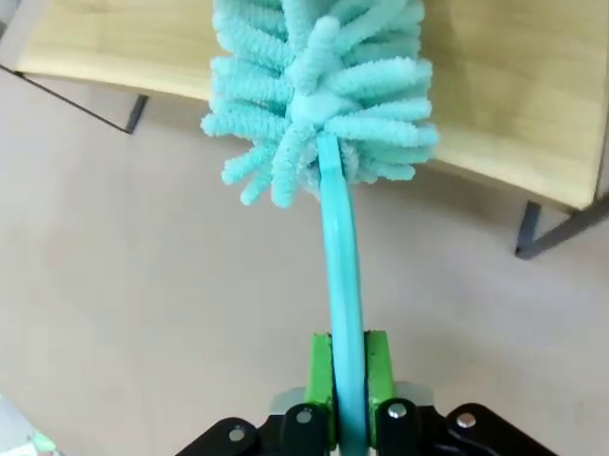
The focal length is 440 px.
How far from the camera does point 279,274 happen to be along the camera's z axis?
0.364 metres

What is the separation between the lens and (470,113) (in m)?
0.180

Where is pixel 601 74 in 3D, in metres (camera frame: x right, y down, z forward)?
(0.139, -0.073, 0.163)

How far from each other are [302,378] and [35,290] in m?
0.339

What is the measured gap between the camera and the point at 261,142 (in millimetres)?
147

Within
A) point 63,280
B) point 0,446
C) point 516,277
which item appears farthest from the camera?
point 0,446

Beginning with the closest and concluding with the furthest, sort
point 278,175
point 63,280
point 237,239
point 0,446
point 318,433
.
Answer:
point 318,433 → point 278,175 → point 237,239 → point 63,280 → point 0,446

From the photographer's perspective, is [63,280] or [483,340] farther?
[63,280]

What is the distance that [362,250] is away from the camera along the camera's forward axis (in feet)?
1.137

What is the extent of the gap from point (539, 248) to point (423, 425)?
194 mm

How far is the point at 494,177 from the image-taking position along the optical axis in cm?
17.4

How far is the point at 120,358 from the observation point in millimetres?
399

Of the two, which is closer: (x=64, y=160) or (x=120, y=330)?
(x=120, y=330)

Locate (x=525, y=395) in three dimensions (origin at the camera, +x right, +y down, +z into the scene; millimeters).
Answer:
(171, 128, 290)

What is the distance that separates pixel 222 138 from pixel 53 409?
1.191 ft

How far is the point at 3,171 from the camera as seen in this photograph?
50.1cm

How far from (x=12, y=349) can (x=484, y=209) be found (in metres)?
0.551

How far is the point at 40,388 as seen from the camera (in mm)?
428

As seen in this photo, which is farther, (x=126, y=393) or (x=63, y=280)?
(x=63, y=280)

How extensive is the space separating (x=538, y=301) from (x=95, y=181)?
0.447 meters

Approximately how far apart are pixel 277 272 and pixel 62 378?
288mm

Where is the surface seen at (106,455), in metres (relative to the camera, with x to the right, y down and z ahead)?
(-0.212, 0.242, 0.389)

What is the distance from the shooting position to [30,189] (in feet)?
1.558
